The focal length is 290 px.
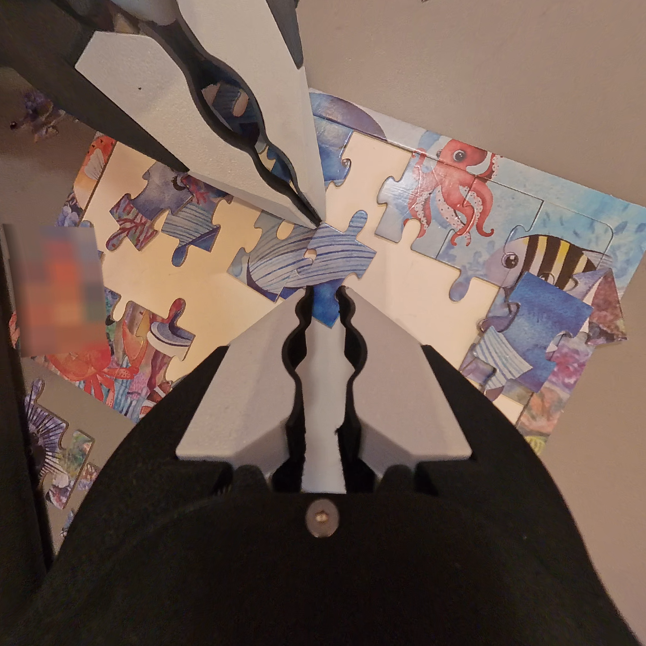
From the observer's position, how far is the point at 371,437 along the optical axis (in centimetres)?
6.9

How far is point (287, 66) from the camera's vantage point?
101mm

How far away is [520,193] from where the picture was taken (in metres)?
0.143

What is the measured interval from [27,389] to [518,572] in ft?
0.845

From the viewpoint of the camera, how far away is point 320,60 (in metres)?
0.160

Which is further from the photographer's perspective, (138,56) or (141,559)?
(138,56)

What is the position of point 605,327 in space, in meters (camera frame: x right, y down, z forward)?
(0.133, 0.002, 0.135)

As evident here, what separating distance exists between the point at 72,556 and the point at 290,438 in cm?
4.1

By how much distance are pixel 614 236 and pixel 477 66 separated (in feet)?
0.360

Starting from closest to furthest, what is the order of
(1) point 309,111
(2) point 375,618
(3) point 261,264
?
(2) point 375,618
(1) point 309,111
(3) point 261,264

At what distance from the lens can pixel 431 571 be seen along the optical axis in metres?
0.044

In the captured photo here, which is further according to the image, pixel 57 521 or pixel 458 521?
pixel 57 521

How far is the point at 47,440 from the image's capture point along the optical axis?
0.596 ft

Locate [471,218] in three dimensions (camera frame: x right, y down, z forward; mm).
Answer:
(76, -53, 146)

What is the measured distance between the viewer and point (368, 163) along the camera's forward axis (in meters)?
0.155

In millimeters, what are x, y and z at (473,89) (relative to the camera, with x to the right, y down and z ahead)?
(78, -121, 147)

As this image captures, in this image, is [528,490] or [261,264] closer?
[528,490]

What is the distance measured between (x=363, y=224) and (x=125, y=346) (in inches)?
6.17

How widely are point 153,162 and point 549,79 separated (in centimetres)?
22.0

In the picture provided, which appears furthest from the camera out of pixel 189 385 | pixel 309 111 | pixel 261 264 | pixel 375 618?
pixel 261 264

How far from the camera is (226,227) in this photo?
0.549 ft

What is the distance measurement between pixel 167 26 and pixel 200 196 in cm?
7.5

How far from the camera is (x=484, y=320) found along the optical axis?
0.144 meters
